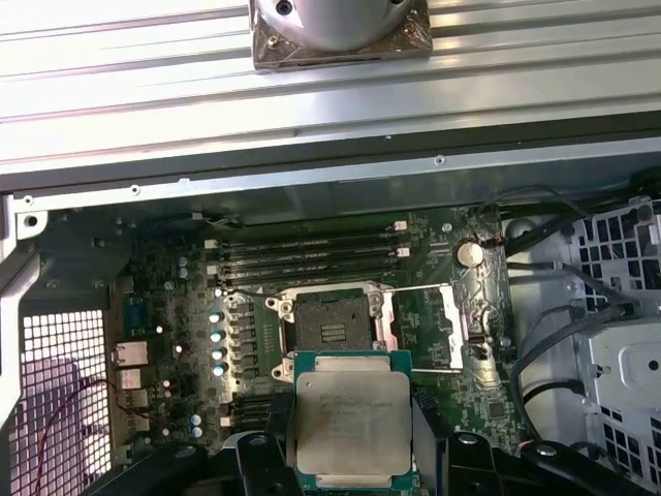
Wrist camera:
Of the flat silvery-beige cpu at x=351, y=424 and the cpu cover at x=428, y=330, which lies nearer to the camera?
The flat silvery-beige cpu
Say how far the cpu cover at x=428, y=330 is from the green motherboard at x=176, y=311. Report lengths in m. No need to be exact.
0.20 meters
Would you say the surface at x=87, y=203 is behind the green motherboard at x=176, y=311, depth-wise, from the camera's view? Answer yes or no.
No
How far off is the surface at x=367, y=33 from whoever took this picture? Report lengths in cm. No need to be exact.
34 centimeters
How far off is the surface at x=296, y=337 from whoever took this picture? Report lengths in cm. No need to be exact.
32 centimeters
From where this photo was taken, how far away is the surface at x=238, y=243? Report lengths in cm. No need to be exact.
33 centimeters
